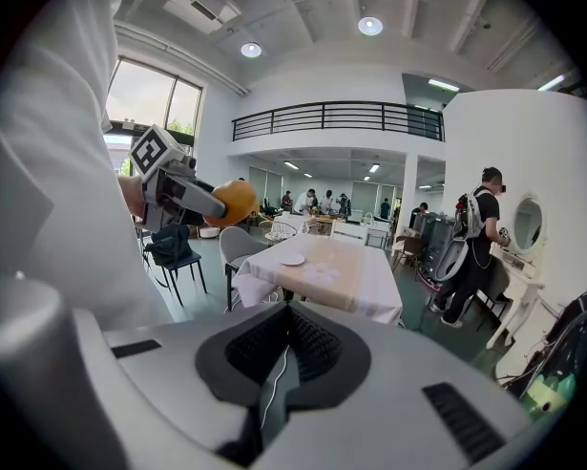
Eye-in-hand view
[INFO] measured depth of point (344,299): 49.5 cm
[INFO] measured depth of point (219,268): 194.8 cm
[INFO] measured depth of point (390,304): 43.1 cm
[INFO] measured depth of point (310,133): 331.3 cm
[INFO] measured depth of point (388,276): 62.1 cm
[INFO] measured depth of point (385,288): 52.9 cm
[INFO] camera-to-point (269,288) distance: 92.5 cm
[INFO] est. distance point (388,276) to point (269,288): 71.5 cm
